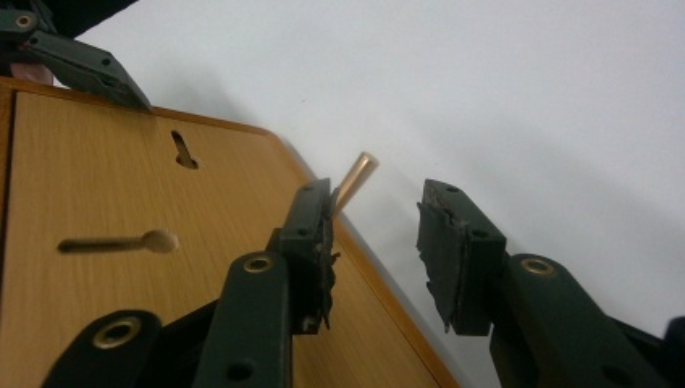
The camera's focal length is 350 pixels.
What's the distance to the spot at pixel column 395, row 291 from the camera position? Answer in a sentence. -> From where the picture was taken, the spot at pixel column 395, row 291 is about 14.9cm away.
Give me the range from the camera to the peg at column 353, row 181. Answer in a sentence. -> Looking through the camera, the peg at column 353, row 181 is about 17.7cm away.
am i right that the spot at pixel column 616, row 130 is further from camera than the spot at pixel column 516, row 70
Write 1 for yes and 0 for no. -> 0
